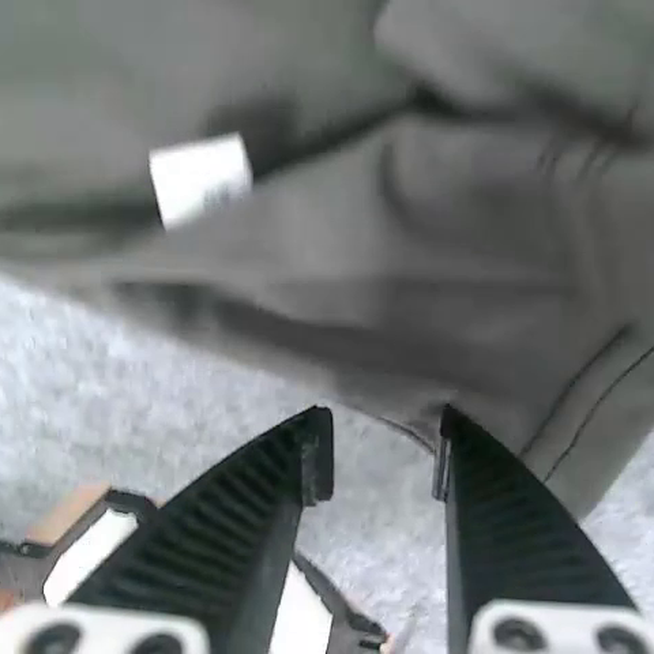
width of the white tag seen at 198,179 in scene = 1.4 cm
the black shirt seen at 472,271 range from camera = 14.0 cm
d(the white tag seen at 198,179, the black shirt seen at 472,271) = 6.4 cm
